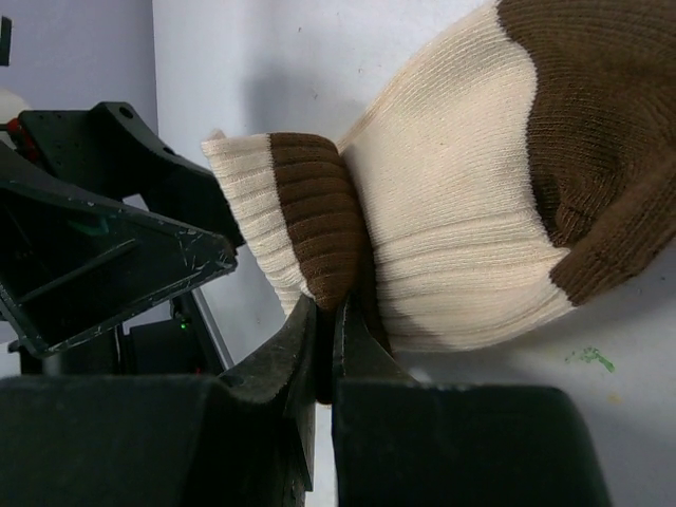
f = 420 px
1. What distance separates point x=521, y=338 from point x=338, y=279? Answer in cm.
5.5 cm
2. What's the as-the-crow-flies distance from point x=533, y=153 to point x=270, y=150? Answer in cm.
8.1 cm
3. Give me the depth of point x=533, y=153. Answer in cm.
8.4 cm
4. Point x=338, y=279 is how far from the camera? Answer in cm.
13.0 cm
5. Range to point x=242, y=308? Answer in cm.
31.1 cm
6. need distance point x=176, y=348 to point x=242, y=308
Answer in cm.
14.8 cm
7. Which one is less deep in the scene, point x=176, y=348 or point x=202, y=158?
point x=202, y=158
